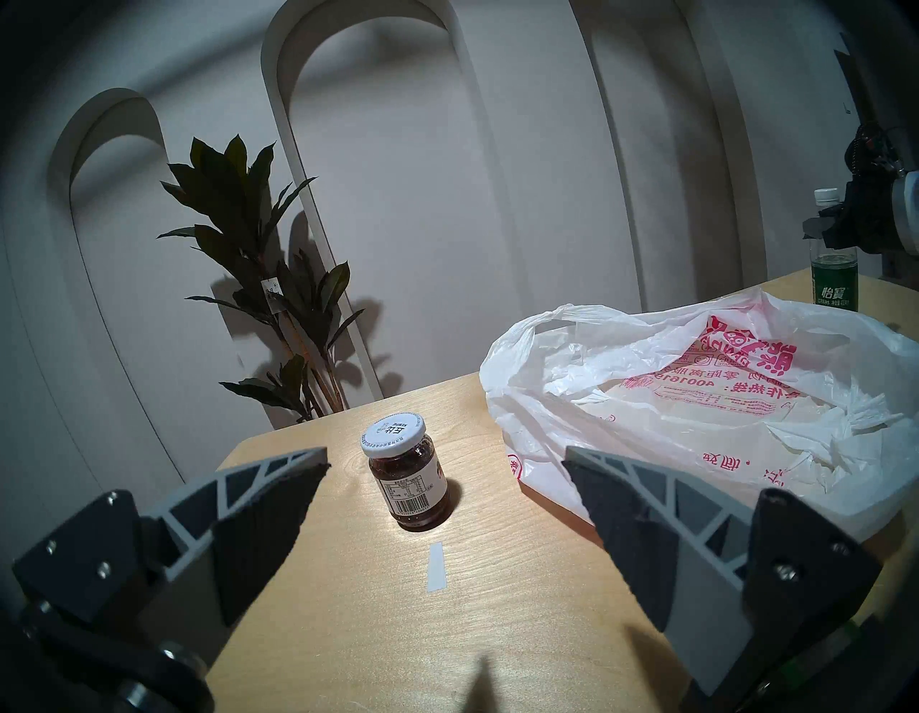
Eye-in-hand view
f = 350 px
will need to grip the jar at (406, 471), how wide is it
2.1 inches
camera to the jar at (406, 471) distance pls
10.8 inches
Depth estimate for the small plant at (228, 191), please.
40.3 inches
